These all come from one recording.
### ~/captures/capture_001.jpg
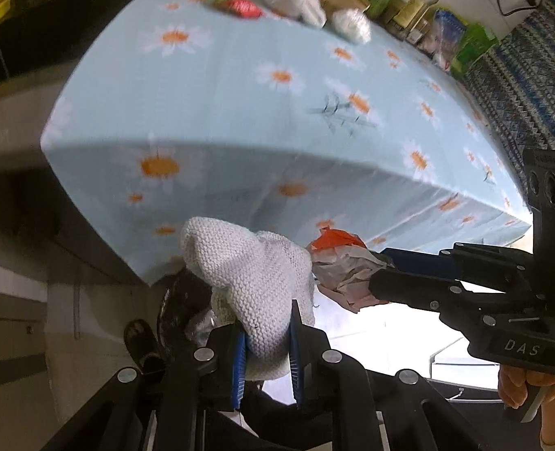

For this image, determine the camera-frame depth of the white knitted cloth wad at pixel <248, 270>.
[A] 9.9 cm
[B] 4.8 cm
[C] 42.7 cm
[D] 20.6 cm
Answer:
[A] 9.9 cm
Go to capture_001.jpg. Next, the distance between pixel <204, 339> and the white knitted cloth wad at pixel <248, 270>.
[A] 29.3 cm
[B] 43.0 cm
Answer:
[B] 43.0 cm
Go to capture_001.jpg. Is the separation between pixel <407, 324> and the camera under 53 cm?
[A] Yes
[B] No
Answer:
[B] No
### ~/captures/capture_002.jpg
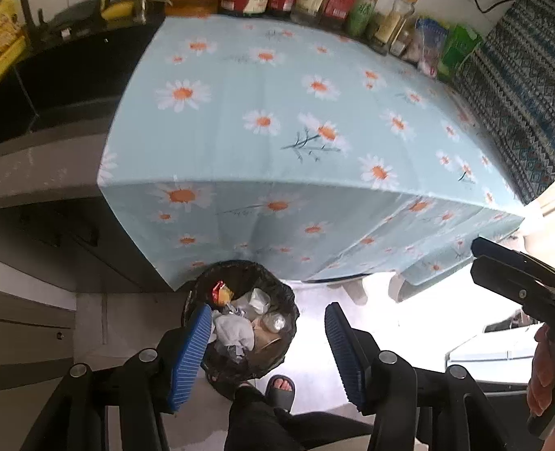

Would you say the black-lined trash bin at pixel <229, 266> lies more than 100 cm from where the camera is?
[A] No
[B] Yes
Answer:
[A] No
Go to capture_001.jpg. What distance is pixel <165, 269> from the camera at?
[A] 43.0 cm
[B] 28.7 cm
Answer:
[A] 43.0 cm
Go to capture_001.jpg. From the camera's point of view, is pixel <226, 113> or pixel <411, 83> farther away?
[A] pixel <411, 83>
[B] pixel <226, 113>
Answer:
[A] pixel <411, 83>
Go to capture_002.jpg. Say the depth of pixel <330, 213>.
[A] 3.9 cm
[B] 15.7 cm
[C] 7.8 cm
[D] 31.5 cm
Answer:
[D] 31.5 cm
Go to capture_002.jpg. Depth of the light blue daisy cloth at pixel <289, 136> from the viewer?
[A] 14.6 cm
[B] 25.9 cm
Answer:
[B] 25.9 cm
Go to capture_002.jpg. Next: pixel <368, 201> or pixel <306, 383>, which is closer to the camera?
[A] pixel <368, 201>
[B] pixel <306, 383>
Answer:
[A] pixel <368, 201>
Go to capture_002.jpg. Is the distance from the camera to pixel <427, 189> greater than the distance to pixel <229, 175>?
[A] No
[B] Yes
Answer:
[B] Yes
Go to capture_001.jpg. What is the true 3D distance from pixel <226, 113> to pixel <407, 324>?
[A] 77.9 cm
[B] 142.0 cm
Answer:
[B] 142.0 cm
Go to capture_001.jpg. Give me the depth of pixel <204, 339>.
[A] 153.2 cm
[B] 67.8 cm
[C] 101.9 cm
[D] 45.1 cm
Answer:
[D] 45.1 cm
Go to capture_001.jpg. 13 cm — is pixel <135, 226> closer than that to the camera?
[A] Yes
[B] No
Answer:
[B] No
